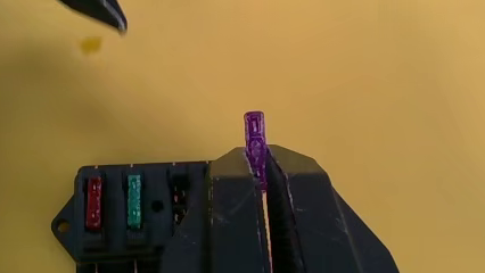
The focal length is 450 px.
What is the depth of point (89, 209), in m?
0.167
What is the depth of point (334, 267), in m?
0.063
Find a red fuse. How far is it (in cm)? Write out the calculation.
Location: (95, 184)
Edges: (93, 230), (94, 179)
Size in pixels = √((94 − 93)² + (230 − 179)²) = 51 px
Actual size ≈ 1.9 cm
Depth = focal length × actual size / size in pixels = 450 × 1.9 / 51 = 16.8 cm
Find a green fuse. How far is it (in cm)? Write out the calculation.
Location: (132, 181)
Edges: (134, 175), (134, 229)
Size in pixels = 229 − 175 = 54 px
Actual size ≈ 2.1 cm
Depth = focal length × actual size / size in pixels = 450 × 2.1 / 54 = 17.5 cm
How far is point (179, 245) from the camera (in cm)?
6.8
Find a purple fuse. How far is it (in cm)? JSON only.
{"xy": [256, 149], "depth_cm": 9.5}
